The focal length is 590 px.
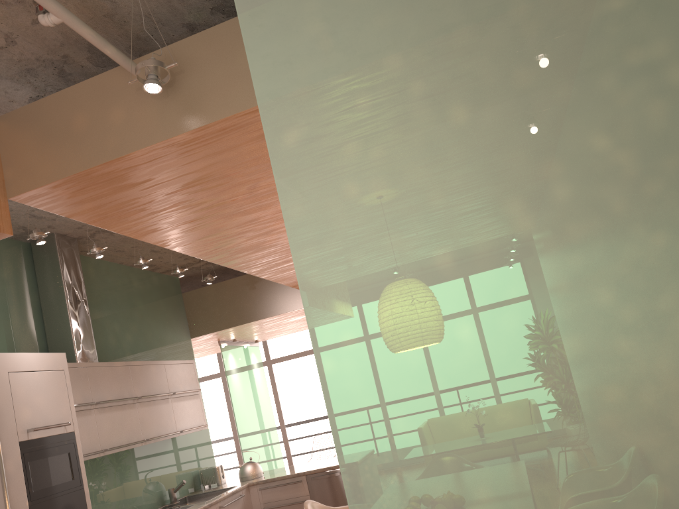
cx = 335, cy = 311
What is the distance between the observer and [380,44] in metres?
1.12

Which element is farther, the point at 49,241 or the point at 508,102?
the point at 49,241

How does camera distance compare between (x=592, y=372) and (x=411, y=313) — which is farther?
(x=411, y=313)

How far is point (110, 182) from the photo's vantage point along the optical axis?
274 cm

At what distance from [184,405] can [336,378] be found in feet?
16.6

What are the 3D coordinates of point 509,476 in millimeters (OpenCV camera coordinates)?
(300, 285, 1007)

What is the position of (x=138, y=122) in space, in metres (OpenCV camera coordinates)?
(-0.84, -0.81, 2.50)

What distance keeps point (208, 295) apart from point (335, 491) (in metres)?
2.83

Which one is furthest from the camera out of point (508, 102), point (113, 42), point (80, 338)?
point (80, 338)

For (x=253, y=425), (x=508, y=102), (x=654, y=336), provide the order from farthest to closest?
(x=253, y=425)
(x=508, y=102)
(x=654, y=336)

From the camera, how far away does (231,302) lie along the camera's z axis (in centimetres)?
700

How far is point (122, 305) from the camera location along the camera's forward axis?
5961mm

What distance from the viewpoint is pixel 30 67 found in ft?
8.98

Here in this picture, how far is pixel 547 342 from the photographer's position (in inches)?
39.6

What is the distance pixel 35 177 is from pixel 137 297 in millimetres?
3731

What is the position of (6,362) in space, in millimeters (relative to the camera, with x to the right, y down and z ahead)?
(-1968, 304, 3500)

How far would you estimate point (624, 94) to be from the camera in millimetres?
998

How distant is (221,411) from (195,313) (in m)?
5.07

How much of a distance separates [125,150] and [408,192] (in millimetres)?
1820

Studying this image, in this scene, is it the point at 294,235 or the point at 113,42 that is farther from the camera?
the point at 113,42

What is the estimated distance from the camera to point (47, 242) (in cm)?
485

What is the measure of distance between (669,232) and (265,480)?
5.49m

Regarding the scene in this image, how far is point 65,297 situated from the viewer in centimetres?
476
